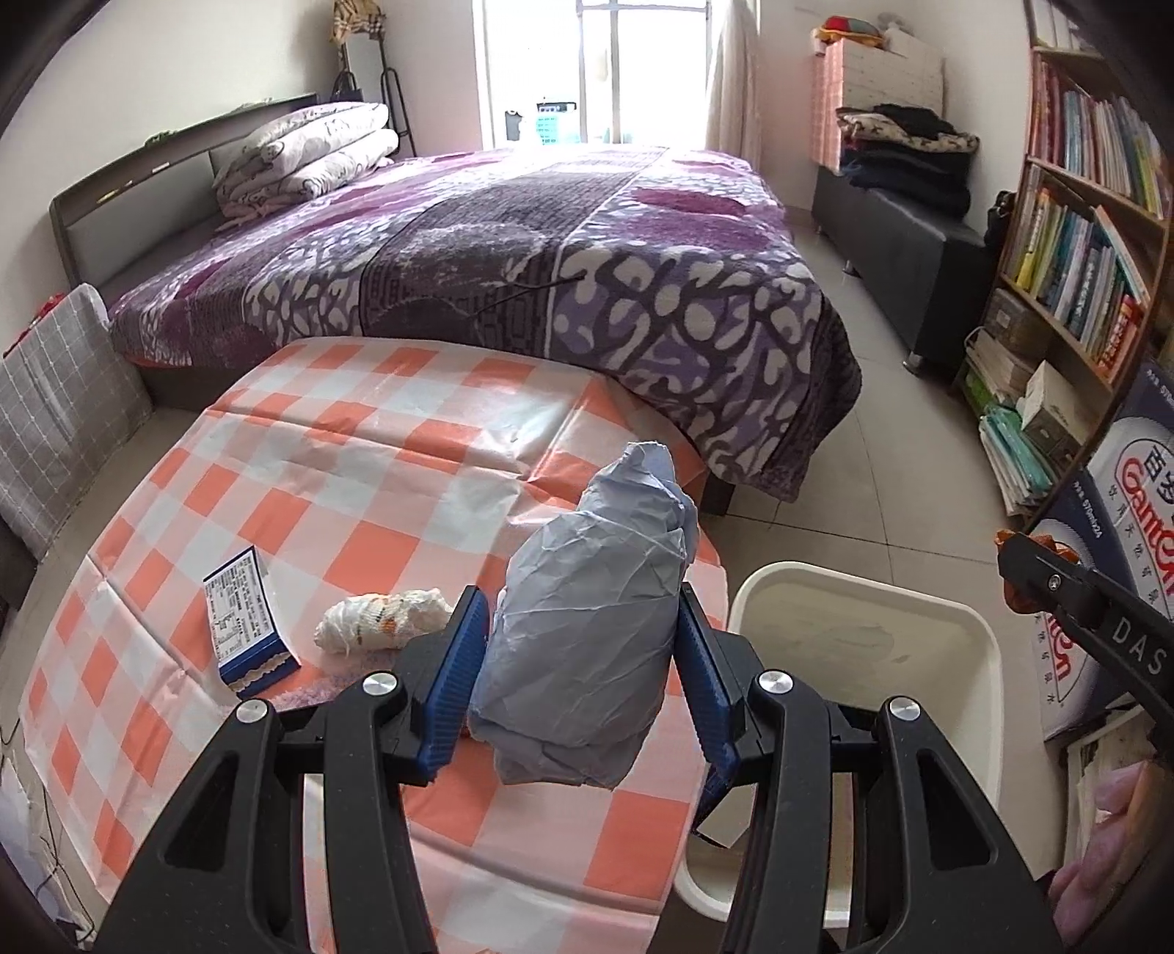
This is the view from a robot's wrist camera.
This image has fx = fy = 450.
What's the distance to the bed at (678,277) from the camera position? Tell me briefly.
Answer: Looks like 40.7 cm.
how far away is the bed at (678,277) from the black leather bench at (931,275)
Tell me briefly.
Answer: ~81.8 cm
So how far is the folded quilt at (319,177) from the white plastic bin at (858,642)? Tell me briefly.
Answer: Best guess: 188.4 cm.
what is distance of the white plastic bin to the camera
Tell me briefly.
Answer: It's about 29.0 cm away.
